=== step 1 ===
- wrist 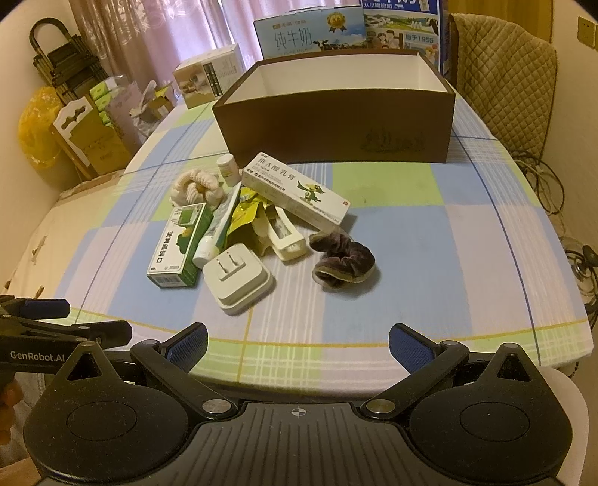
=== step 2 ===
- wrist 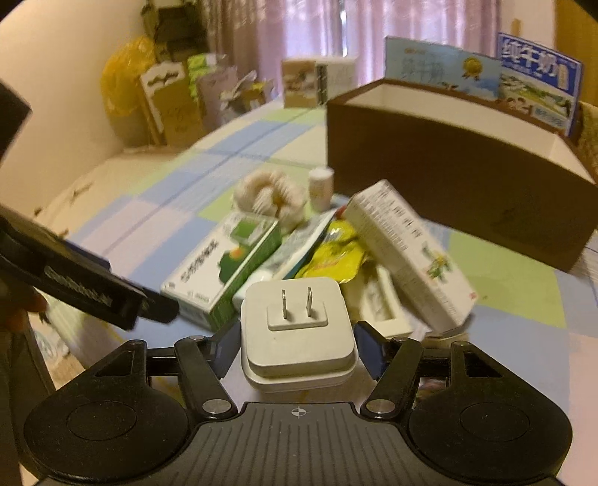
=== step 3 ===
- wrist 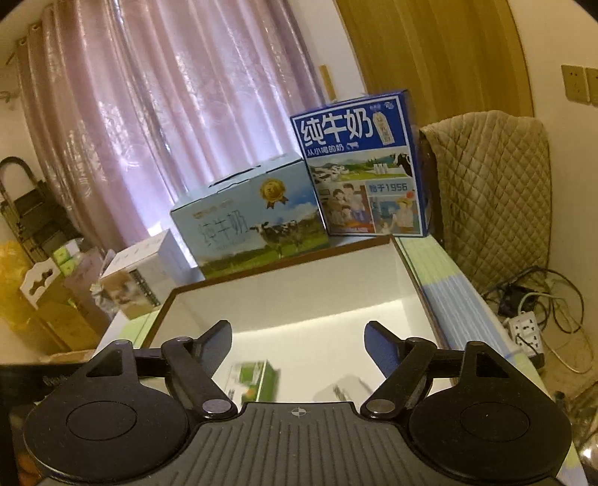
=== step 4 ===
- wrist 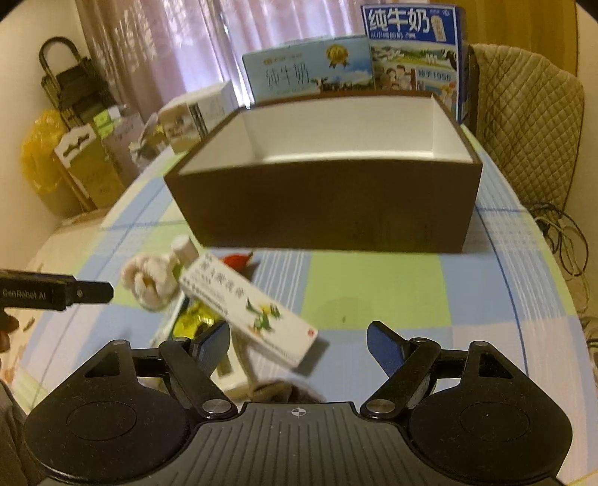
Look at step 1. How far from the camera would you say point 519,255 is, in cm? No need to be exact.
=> Its depth is about 25 centimetres.
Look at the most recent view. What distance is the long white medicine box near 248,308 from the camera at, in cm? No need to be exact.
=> Maybe 23 centimetres.
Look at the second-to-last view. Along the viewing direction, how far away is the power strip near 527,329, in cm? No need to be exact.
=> Depth: 48 centimetres.
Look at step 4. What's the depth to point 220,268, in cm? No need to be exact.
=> Its depth is about 24 centimetres.
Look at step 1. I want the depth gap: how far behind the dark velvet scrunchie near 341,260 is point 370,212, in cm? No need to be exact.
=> Depth difference is 8 centimetres.
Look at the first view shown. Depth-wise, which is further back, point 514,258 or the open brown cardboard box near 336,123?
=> I'd go with the open brown cardboard box near 336,123.
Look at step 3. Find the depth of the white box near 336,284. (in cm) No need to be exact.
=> 39 centimetres or so.
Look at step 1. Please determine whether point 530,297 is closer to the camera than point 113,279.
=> Yes
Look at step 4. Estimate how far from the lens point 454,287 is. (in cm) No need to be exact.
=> Point 454,287 sits about 26 centimetres away.
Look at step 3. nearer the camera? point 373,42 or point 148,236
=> Point 373,42, it seems.
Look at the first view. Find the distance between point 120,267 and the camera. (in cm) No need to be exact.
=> 37 centimetres, roughly.
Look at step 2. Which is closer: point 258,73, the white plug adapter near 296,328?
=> The white plug adapter near 296,328 is closer.
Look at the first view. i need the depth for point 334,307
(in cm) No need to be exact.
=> The depth is 27 centimetres.
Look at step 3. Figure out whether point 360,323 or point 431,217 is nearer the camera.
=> Looks like point 360,323.
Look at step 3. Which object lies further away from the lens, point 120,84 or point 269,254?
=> The more distant is point 120,84.
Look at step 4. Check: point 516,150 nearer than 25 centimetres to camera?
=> No
